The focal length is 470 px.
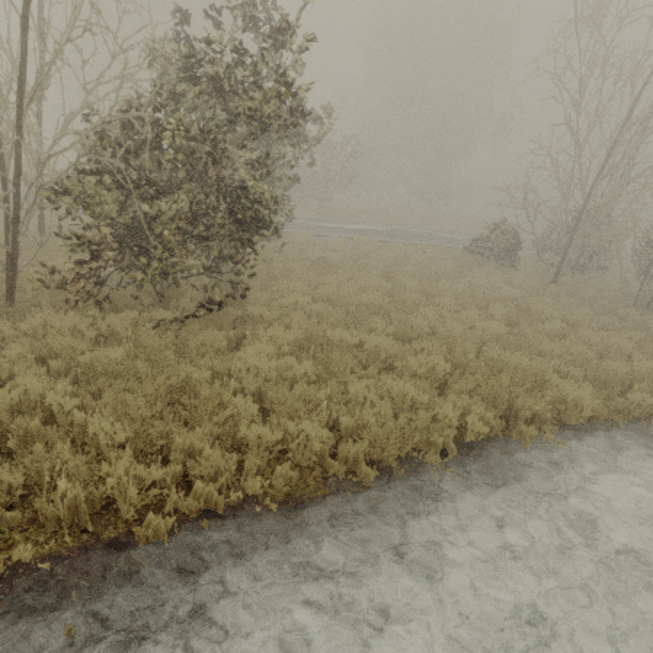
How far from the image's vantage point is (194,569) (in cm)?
391

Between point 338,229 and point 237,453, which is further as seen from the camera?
point 338,229

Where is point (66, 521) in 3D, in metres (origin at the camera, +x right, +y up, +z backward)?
(-2.31, -1.73, -3.98)

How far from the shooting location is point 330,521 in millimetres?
4714

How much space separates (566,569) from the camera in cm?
482

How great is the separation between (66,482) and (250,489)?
1739mm

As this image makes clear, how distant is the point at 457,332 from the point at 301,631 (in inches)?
298

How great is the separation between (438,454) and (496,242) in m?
15.5

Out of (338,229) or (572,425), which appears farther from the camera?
(338,229)

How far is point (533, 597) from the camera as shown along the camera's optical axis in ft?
14.5

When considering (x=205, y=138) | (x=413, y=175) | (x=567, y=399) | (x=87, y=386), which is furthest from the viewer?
(x=413, y=175)

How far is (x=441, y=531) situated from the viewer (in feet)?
16.2

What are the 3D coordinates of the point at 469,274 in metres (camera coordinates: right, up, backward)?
(5.10, 1.83, -16.95)

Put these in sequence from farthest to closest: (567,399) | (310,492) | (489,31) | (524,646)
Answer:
(489,31), (567,399), (310,492), (524,646)

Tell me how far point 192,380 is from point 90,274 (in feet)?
8.91

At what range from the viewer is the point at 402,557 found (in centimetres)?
450

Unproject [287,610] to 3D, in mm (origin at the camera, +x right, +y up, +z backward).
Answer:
(-331, -2378, -3770)

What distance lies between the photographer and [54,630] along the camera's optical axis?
3246 mm

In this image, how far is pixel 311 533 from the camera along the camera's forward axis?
14.8 ft

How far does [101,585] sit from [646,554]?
226 inches

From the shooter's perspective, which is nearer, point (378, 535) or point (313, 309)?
point (378, 535)
